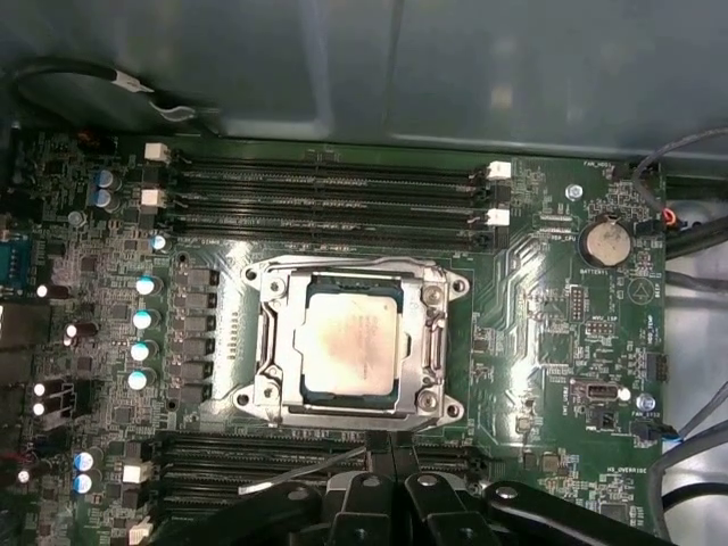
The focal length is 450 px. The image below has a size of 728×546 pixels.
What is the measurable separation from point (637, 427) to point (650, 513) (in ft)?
0.126

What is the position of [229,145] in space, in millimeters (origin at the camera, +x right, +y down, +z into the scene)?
(-61, -61, 207)

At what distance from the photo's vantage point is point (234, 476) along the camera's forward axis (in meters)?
0.197

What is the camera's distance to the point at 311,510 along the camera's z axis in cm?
10.5

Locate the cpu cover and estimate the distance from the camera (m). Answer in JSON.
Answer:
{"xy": [274, 330], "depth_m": 0.198}

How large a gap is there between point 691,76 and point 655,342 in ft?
0.384

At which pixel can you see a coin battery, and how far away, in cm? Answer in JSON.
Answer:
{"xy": [606, 242], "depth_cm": 20.1}

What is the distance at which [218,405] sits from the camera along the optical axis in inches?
7.90

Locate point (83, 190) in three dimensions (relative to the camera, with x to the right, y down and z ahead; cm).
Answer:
(-12.8, -4.0, 20.6)

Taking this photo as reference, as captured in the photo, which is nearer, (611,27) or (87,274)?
(611,27)

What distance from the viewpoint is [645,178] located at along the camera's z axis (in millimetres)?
202

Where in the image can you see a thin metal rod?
[258, 487]

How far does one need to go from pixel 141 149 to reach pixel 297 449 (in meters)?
0.154

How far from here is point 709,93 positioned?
0.495 feet

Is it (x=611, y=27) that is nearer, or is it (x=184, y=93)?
(x=611, y=27)

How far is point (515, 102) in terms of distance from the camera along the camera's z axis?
0.164 meters

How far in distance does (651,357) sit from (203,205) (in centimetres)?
21.3

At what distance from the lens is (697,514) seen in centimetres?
21.4

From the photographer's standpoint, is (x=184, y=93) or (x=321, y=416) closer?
(x=184, y=93)

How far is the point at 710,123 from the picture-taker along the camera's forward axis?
17.2 cm
